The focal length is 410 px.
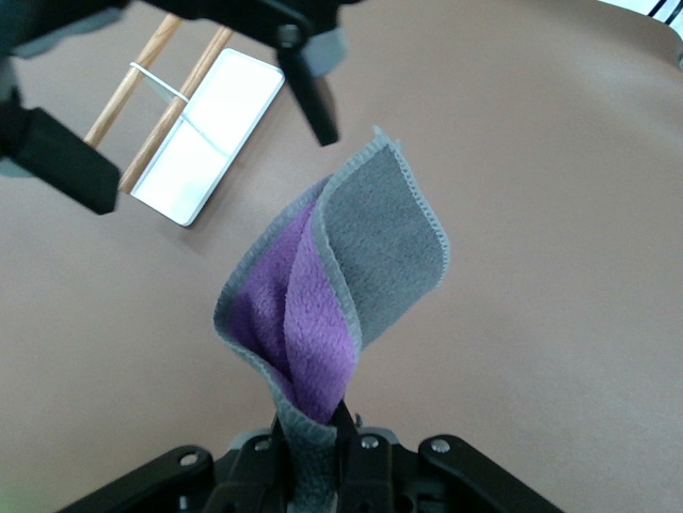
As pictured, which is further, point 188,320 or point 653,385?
point 188,320

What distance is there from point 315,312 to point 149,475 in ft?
0.21

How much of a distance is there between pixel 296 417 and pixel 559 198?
1.357ft

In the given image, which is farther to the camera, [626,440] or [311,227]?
[626,440]

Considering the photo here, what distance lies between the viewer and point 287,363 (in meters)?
0.14

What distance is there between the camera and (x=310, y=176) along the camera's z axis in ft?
1.62

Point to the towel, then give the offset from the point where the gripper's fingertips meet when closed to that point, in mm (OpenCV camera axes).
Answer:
[344, 273], offset (11, -54, -14)

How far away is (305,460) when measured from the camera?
0.394 ft

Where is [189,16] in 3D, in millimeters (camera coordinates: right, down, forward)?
(-68, -106, 179)

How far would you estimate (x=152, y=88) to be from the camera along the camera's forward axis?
570 millimetres

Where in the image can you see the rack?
(204, 140)

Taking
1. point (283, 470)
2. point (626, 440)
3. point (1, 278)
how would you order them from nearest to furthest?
point (283, 470), point (626, 440), point (1, 278)

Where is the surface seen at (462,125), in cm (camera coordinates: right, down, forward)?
(13.7, -15.3, 47.7)

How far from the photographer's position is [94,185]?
0.21 m

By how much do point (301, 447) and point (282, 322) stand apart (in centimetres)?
4.2

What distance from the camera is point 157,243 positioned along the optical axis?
0.51 metres

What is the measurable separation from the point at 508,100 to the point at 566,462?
15.10 inches

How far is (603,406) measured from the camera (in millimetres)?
388

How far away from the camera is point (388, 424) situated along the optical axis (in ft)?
1.36
